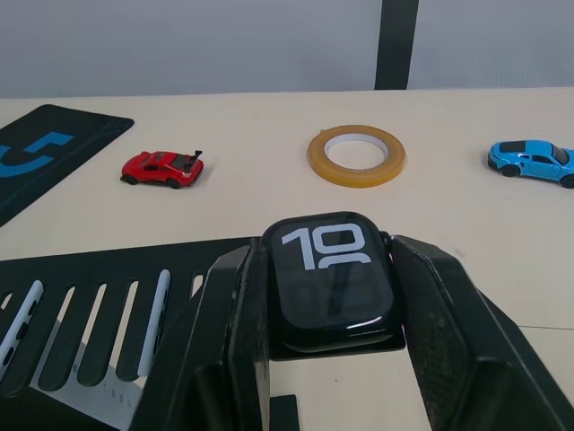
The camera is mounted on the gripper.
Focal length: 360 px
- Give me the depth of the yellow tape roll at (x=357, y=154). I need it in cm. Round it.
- I'd say 44 cm.
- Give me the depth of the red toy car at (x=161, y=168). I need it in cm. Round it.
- I'd say 42 cm.
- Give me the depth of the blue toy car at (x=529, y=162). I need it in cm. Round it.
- I'd say 38 cm.
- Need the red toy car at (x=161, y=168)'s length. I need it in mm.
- Looks like 99 mm.
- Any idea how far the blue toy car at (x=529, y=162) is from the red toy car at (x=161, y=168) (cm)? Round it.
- Best guess: 41 cm.
